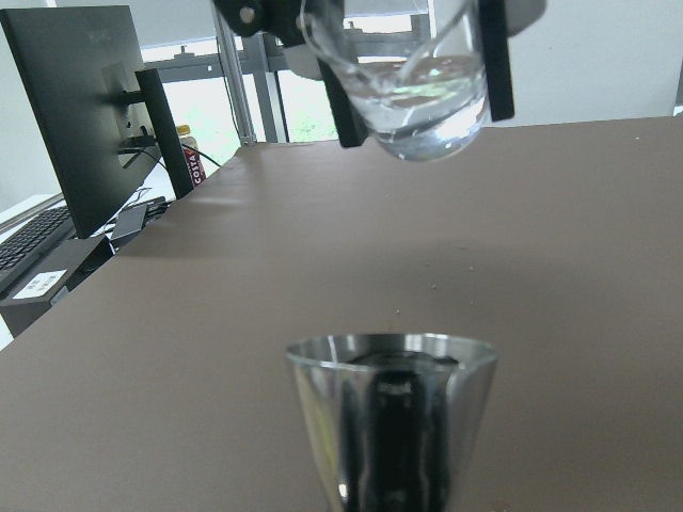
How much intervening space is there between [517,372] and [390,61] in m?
0.340

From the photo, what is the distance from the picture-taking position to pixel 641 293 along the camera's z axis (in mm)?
509

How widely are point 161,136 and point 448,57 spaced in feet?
2.863

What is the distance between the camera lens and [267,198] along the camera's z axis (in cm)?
89.7

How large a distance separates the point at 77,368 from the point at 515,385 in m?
0.433

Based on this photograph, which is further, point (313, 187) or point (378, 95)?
point (313, 187)

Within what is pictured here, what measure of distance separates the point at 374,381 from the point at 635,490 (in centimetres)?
32.4

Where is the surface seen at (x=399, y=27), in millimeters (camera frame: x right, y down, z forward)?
(19, -78, 168)

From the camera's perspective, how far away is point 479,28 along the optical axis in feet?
0.569

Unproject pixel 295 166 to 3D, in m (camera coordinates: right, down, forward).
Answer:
(-0.099, -0.194, 1.048)

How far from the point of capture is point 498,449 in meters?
0.364

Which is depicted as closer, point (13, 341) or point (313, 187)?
point (13, 341)

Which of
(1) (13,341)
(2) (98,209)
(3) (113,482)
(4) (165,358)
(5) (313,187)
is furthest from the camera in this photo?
(5) (313,187)

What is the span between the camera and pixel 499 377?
1.410ft

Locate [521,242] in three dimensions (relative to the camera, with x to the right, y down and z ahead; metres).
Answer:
(0.230, -0.021, 0.637)

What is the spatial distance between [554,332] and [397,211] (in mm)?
352

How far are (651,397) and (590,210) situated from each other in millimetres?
366

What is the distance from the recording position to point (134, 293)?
2.108 feet

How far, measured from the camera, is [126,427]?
432mm

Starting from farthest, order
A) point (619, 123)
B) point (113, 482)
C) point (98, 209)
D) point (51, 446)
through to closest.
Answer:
point (619, 123) → point (98, 209) → point (51, 446) → point (113, 482)

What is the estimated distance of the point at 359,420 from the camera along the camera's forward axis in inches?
3.73

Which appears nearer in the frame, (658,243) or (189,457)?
(189,457)

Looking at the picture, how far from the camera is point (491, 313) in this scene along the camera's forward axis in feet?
1.679
